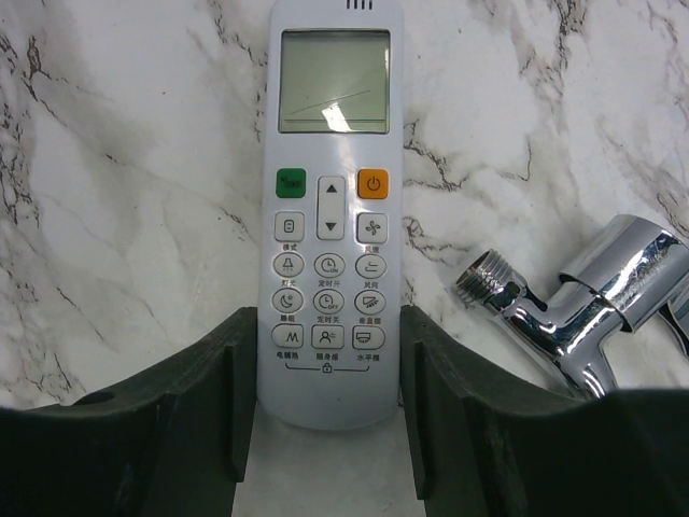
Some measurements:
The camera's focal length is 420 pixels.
1. Out of the spot at pixel x=280, y=191 and the spot at pixel x=441, y=360, which one is the farther away? Use a full sentence.
In terms of distance to the camera, between the spot at pixel x=280, y=191 and the spot at pixel x=441, y=360 the larger belongs to the spot at pixel x=280, y=191.
2. Out of the spot at pixel x=422, y=208 and the spot at pixel x=362, y=330, which one is the farther away? Use a full sentence.
In terms of distance to the camera, between the spot at pixel x=422, y=208 and the spot at pixel x=362, y=330 the larger belongs to the spot at pixel x=422, y=208.
3. What's the distance from my viewpoint to the spot at pixel x=90, y=303 in cm? Use a full sentence.
The range from the camera to the spot at pixel x=90, y=303 is 15.3 cm.
